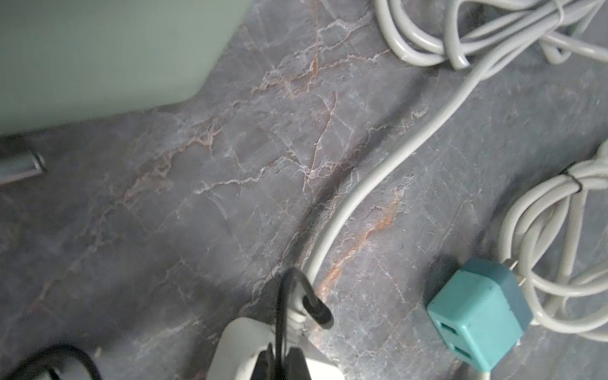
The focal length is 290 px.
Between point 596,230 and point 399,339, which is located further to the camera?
point 596,230

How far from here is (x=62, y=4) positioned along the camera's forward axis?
4.2cm

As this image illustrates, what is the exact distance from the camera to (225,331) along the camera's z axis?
0.122 meters

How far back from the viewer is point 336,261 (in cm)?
15.5

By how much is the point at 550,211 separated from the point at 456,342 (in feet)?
0.402

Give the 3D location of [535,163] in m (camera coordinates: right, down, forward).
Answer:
(0.178, -0.018, 0.242)

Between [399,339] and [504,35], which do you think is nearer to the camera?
[399,339]

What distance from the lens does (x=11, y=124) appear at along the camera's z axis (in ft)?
0.272

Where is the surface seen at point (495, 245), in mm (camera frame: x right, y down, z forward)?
(133, 37, 213)

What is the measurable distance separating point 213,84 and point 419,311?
16.6 cm

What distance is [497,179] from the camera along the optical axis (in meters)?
0.220

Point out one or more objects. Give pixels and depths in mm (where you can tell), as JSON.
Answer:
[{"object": "teal adapter", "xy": [474, 317], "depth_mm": 162}, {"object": "thin black charging cable", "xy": [280, 317]}]

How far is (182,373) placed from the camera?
4.53 inches

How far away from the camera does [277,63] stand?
0.149 m

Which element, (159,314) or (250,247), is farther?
(250,247)

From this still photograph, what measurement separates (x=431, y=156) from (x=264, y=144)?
112 mm

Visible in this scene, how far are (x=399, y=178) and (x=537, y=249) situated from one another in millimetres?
115

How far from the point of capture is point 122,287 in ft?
0.356
